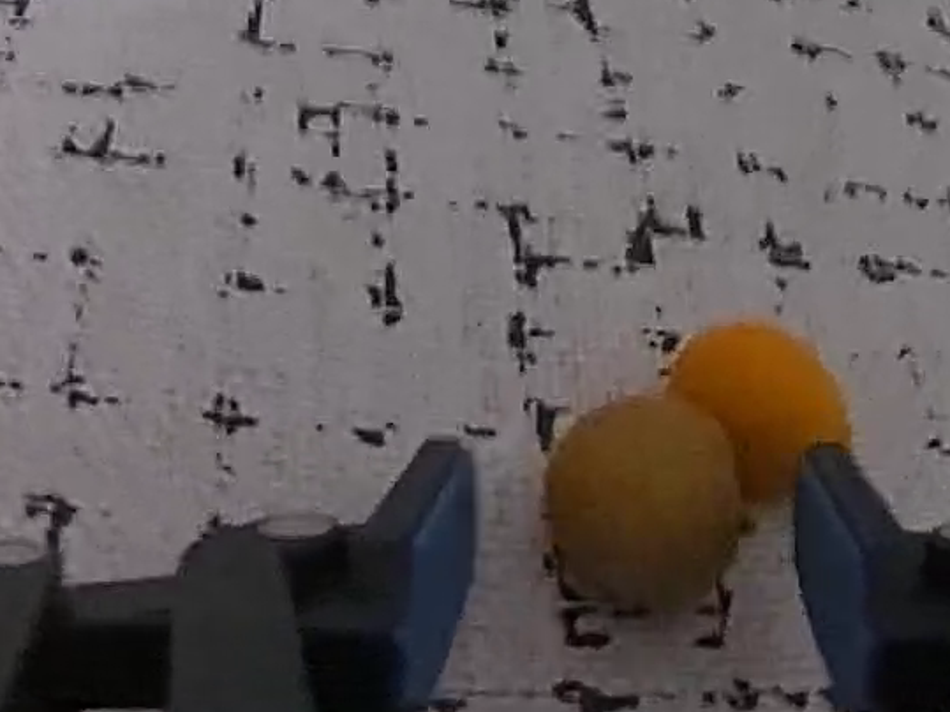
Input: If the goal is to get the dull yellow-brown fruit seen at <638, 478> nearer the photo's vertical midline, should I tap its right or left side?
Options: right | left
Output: right
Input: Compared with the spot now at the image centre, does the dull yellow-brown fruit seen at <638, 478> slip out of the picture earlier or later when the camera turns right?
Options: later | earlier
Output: later
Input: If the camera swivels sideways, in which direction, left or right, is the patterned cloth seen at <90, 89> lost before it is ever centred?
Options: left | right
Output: right
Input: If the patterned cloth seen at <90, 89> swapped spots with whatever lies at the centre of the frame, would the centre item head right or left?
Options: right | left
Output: left
